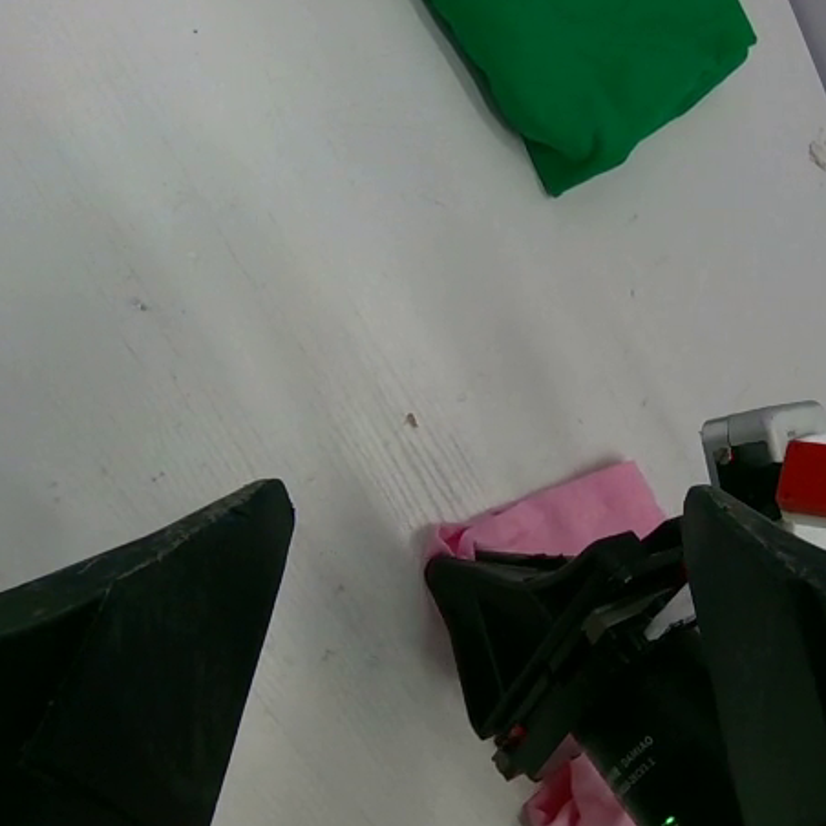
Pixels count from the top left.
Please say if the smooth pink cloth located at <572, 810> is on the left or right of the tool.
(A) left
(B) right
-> (B)
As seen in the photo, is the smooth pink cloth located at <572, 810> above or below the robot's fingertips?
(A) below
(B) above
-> (A)
